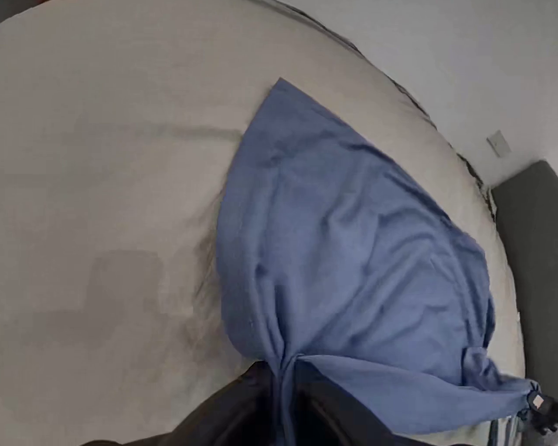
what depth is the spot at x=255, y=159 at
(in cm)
About 25.6 cm.
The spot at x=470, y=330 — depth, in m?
I'd say 0.334 m.
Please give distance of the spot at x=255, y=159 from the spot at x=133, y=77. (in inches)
About 7.7 in, straight-line.
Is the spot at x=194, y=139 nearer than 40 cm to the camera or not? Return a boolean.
True
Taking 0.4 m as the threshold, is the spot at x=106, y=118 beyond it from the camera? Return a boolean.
False
